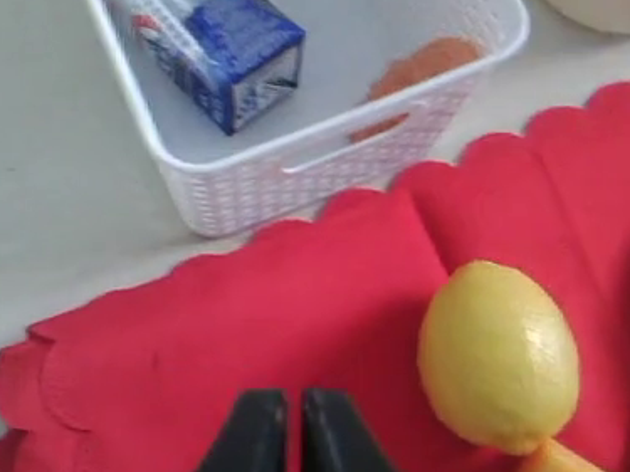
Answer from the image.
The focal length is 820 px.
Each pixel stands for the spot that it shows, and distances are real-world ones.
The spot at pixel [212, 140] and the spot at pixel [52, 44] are 9.5cm apart.
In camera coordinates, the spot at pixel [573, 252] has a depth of 36.2cm.
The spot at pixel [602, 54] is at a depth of 41.1cm.
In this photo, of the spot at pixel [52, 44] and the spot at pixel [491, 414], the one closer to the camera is the spot at pixel [491, 414].
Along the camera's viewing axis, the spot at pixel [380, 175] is 37.4cm out.
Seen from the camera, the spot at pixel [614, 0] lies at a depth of 38.7cm.
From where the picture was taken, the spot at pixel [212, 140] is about 37.2cm away.
